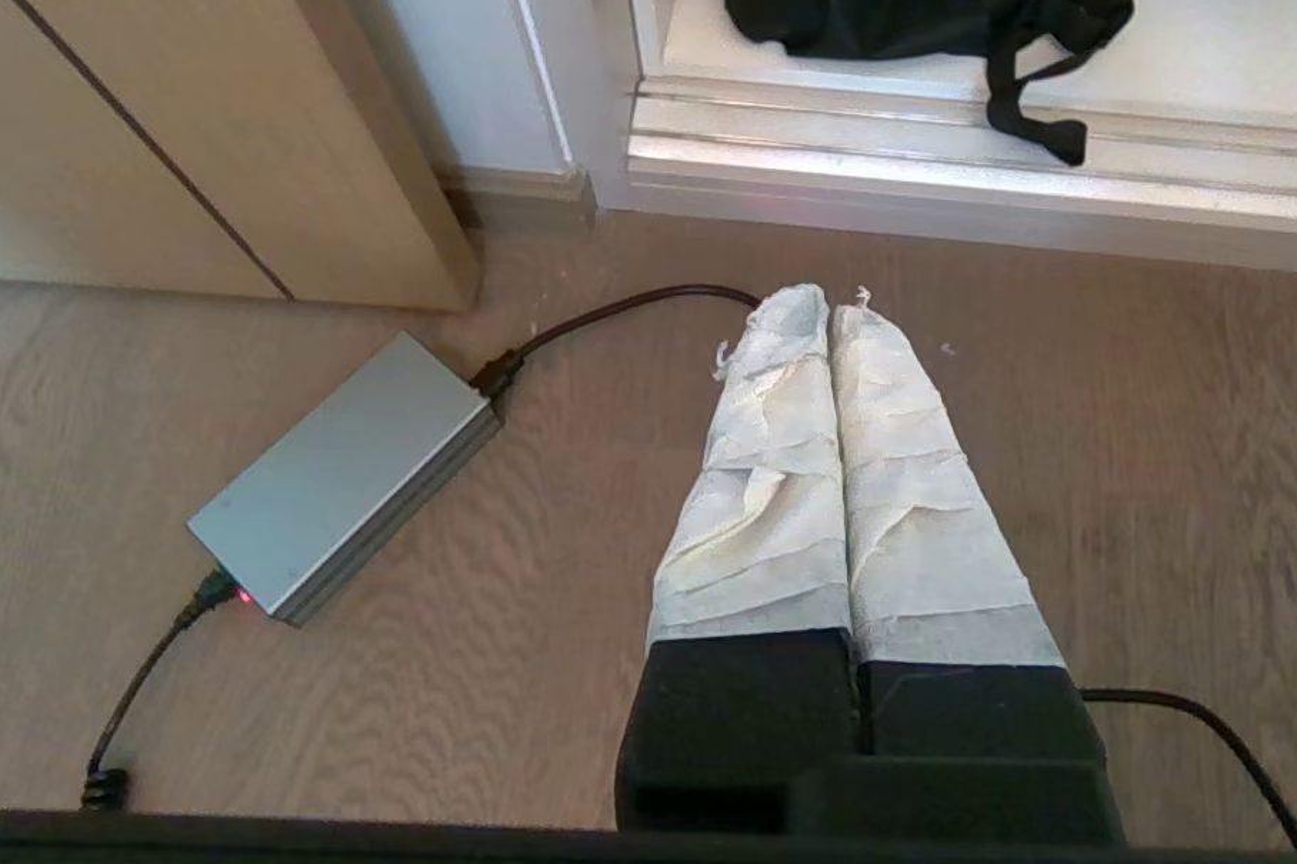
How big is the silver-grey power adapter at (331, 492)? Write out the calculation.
Physical size ≈ 21.7 cm
Edges: (236, 580), (458, 378)
Size in pixels = √((458 - 236)² + (580 - 378)²) = 300 px
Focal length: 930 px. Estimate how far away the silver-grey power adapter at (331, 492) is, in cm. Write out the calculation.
Depth = focal length × physical size / size in pixels = 930 × 21.7 / 300 = 67.3 cm
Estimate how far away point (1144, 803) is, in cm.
65.1
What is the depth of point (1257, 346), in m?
0.81
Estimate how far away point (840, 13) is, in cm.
77.2
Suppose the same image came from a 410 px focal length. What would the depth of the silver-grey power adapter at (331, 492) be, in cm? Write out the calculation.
Depth = focal length × physical size / size in pixels = 410 × 21.7 / 300 = 29.7 cm
